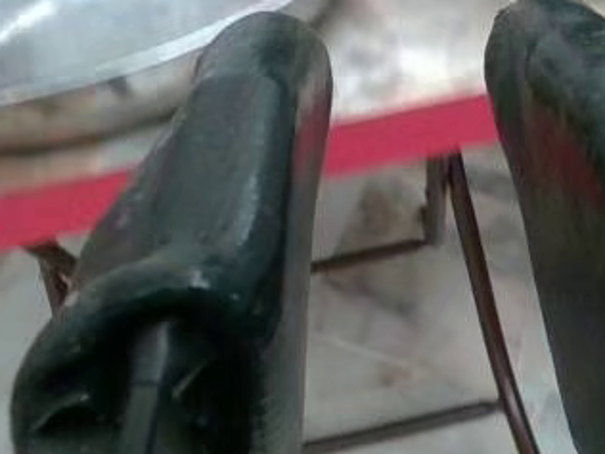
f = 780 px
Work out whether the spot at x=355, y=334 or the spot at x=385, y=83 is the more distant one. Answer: the spot at x=355, y=334
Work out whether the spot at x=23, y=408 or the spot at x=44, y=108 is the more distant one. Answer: the spot at x=44, y=108
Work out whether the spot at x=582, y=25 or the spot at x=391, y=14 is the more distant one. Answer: the spot at x=391, y=14
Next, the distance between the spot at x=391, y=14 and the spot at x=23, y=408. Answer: approximately 0.190 m
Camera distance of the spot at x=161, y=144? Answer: approximately 0.075 m
